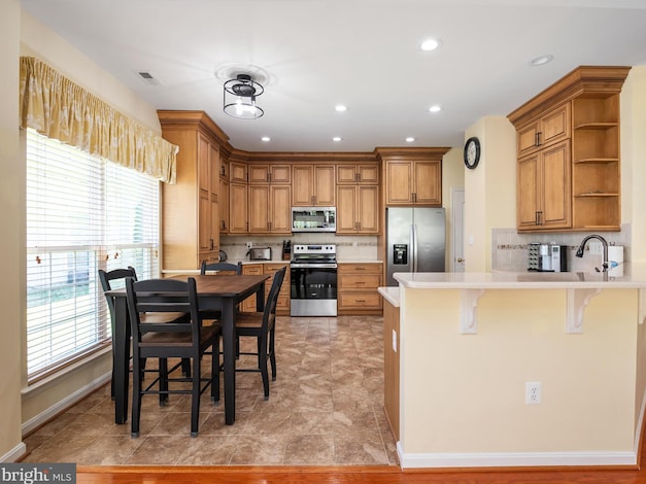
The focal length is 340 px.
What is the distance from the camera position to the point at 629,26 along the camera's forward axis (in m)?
2.22

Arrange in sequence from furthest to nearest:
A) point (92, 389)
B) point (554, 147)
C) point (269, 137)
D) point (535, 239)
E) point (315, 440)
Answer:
point (269, 137), point (535, 239), point (554, 147), point (92, 389), point (315, 440)

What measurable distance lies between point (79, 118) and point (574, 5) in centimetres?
322

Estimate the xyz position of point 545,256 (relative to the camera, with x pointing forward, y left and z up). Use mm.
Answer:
(3535, -2295, -154)

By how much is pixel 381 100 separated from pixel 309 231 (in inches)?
102

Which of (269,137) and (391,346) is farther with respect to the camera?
(269,137)

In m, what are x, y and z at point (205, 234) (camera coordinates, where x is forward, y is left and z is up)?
(4.19, 1.42, 0.09)

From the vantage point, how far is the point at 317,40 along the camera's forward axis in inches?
94.8

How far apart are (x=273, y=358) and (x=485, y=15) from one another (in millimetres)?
2913

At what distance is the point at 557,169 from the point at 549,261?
3.06ft

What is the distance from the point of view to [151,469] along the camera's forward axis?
1.78 meters

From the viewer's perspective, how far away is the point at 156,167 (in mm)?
3494

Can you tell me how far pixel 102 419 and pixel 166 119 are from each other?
117 inches

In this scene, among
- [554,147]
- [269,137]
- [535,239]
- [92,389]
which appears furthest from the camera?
[269,137]

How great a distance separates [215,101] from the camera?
351 centimetres

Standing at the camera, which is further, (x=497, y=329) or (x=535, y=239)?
(x=535, y=239)

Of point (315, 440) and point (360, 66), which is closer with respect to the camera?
point (315, 440)

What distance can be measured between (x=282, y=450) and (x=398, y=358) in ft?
2.73

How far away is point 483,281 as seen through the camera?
1.59 meters

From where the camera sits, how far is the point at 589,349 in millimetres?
1791

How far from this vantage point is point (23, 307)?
6.90 feet

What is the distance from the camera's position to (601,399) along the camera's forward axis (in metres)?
1.79

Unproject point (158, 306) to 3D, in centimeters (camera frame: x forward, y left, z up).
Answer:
(200, 95, -37)
